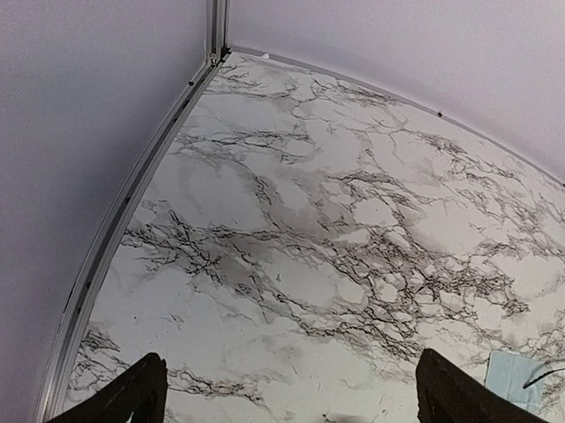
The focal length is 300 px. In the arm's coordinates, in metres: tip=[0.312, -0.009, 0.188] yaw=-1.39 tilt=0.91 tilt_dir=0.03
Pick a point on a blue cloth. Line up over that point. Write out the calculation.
Blue cloth: at (510, 370)
Going straight down, the gripper lands at: (256, 362)
Offset right in the image ≈ 0.328 m
Offset up in the image ≈ -0.053 m
Image right, in the arm's axes = (cos(yaw), sin(yaw)) = (cos(-1.39), sin(-1.39)) = (0.180, -0.984)
Image up, in the arm's axes = (-sin(yaw), cos(yaw)) = (0.984, 0.180)
Move = offset right · image right + offset up · image up = 0.328 · (0.180, -0.984) + (-0.053) · (0.984, 0.180) = (0.007, -0.332) m
Goal = tip + move = (0.312, -0.009) + (0.007, -0.332) = (0.319, -0.341) m
Length of the move = √(0.007² + (-0.332)²) = 0.332 m
Lined up before the move (within 0.02 m)? 0.332 ≥ 0.02, so no
